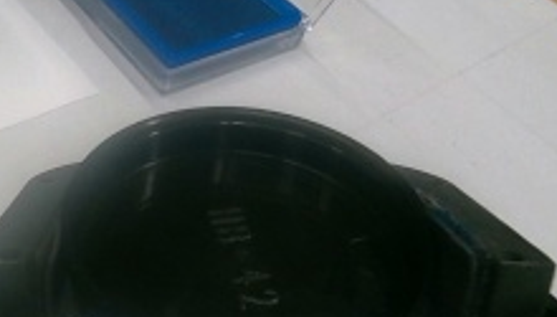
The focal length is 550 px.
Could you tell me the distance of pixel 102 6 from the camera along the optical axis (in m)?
0.233

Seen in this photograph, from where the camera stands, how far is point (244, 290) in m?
0.079

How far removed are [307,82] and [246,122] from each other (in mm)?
174

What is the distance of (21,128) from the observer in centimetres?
19.0

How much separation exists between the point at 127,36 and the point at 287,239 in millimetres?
168

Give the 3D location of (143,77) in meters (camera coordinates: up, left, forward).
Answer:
(0.034, 0.058, 0.229)

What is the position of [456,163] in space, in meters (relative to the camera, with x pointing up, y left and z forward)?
(-0.003, -0.079, 0.264)

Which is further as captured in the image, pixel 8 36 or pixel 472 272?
pixel 8 36

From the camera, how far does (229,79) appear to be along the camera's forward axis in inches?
9.73

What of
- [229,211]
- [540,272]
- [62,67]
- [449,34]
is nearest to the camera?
[540,272]

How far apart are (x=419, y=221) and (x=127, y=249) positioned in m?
0.043

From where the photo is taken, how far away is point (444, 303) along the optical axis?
0.076 meters

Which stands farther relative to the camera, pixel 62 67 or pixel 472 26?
pixel 472 26

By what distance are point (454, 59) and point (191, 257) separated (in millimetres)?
275

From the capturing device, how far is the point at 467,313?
0.070 meters

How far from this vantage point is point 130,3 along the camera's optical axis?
0.235 metres

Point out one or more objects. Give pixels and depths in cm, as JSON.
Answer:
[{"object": "black round cap", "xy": [246, 254], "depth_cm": 8.4}]

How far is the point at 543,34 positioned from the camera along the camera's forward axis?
1.258 feet
